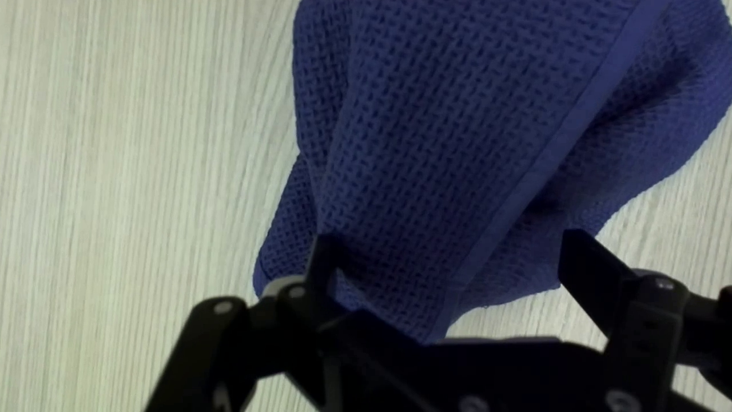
(1) From where this photo was taken, how far away is the point at 705,301? Use centimetres. Tell me briefly.
Solution: 11.5cm.
(2) From where this photo was taken, how far away is the point at 611,342? Use centimetres. Tell me briefly.
Solution: 8.7cm.
(3) From where this photo was taken, how far away is the point at 279,390? Use centimetres. Tell me briefly.
Solution: 25.8cm.
